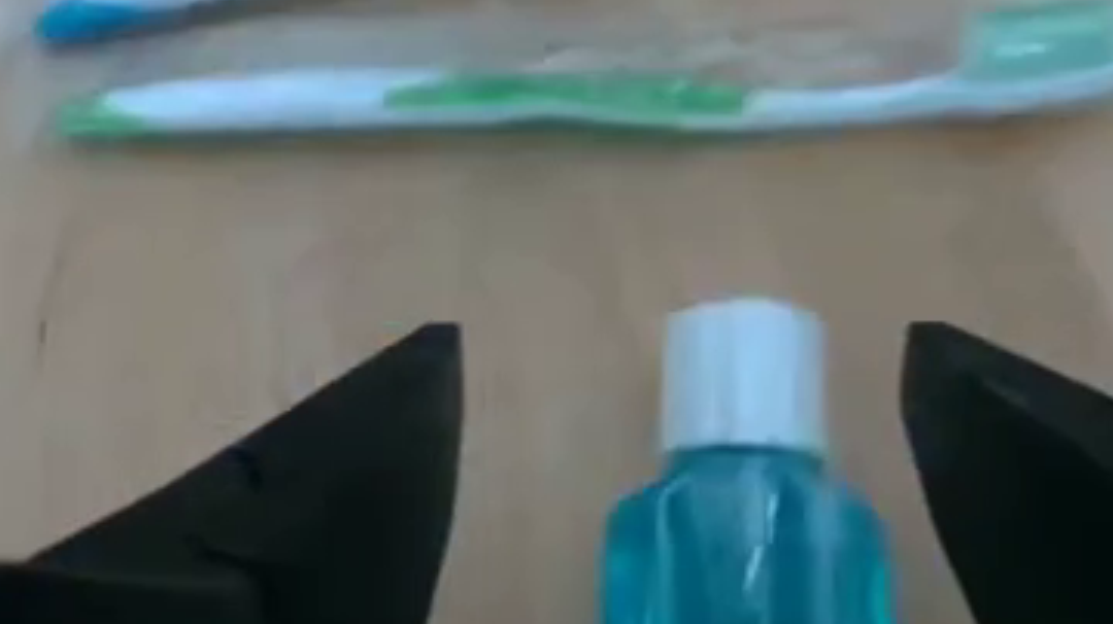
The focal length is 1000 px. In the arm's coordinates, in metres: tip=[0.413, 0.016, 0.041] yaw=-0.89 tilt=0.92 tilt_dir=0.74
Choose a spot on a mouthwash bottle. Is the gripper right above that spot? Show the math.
Mouthwash bottle: pixel (743, 526)
Going straight down, the gripper lands at: (682, 404)
Gap right in the image ≈ 0.005 m
Gap up in the image ≈ -0.016 m
Image right, in the arm's axes = (cos(yaw), sin(yaw)) = (cos(-0.89), sin(-0.89)) = (0.629, -0.777)
Image up, in the arm's axes = (-sin(yaw), cos(yaw)) = (0.777, 0.629)
Move = gap right × image right + gap up × image up = 0.005 × (0.629, -0.777) + (-0.016) × (0.777, 0.629) = (-0.009, -0.014) m
Target = tip + move = (0.413, 0.016) + (-0.009, -0.014) = (0.404, 0.002) m
Length of the move = √((-0.009)² + (-0.014)²) = 0.017 m
Lined up (within 0.02 m)? 0.017 < 0.02, so yes
